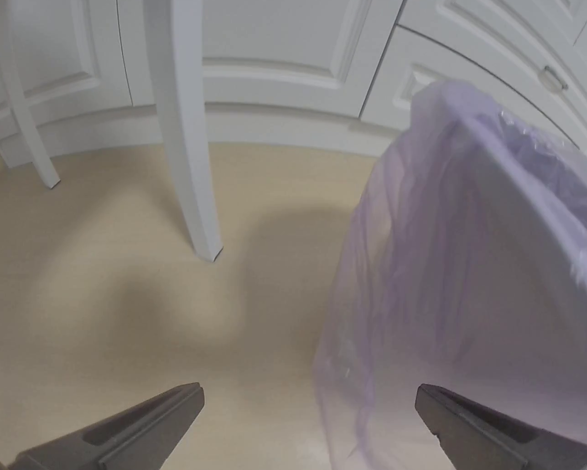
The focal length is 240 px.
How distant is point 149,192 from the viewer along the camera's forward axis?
1.130ft

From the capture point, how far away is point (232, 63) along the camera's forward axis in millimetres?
329

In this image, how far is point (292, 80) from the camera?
36.1 centimetres

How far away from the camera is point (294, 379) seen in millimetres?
212

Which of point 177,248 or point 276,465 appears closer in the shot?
point 276,465

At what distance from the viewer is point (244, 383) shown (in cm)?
20.3

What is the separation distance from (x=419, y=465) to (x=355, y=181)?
44.5 cm

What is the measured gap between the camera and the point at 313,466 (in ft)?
0.519

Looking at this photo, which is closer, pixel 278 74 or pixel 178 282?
pixel 178 282

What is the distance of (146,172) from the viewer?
1.225 ft

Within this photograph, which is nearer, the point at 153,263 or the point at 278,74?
the point at 153,263

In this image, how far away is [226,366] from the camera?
0.695ft

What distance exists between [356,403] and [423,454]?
10.3cm

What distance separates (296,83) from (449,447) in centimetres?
45.4

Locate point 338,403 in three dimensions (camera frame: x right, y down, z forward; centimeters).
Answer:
(4.4, 17.0, 20.0)

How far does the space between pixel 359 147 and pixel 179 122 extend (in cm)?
41.7

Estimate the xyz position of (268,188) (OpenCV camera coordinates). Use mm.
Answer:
(-40, -76, 385)

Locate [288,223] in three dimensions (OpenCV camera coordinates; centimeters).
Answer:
(-0.7, -1.6, 34.3)

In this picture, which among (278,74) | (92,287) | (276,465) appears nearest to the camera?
(276,465)

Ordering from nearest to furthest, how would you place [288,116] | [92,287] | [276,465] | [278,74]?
[276,465] → [92,287] → [278,74] → [288,116]

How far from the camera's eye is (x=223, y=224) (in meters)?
0.325

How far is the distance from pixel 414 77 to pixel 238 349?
0.497m

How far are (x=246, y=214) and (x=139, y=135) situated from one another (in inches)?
11.31
